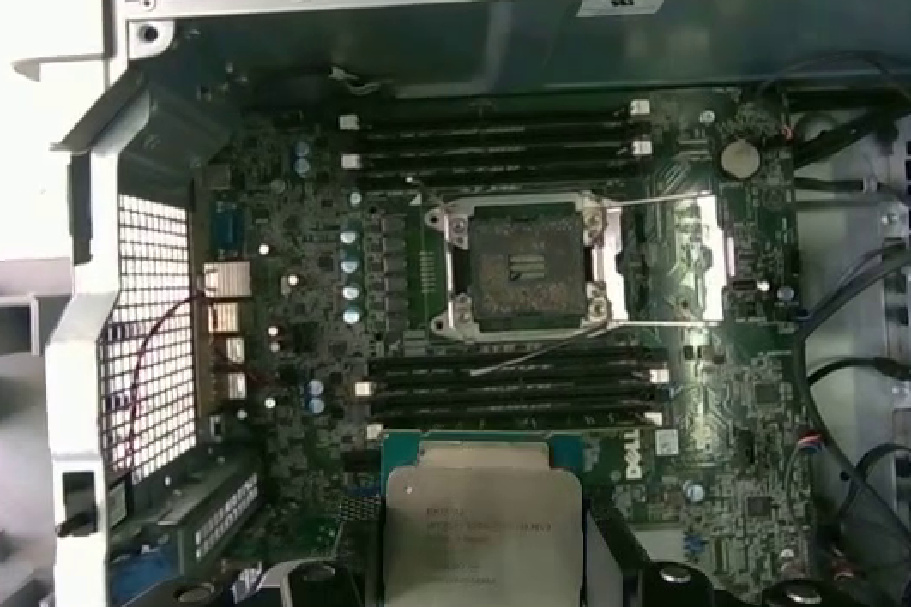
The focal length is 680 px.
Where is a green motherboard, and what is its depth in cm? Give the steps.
Position in the image: (572, 264)
Edge pixels: (245, 352), (787, 341)
Size in the image = sqrt((787 - 245)^2 + (352 - 341)^2) = 542 px
Real size: about 28.1 cm
Distance = focal length * real size / size in the image = 680 * 28.1 / 542 = 35.3 cm
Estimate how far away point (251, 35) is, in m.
0.237
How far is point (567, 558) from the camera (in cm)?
14.6
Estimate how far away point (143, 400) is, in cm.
26.3
